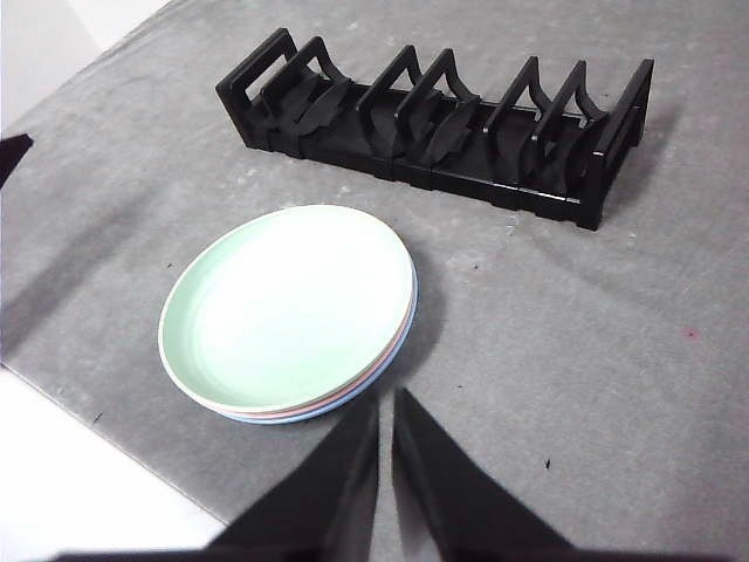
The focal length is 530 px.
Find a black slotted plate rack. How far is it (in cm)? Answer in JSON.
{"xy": [433, 123], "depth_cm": 51.9}
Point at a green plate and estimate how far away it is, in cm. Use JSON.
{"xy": [287, 302], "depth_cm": 44.8}
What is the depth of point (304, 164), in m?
0.569
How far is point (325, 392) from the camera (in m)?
0.347
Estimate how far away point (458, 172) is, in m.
0.481
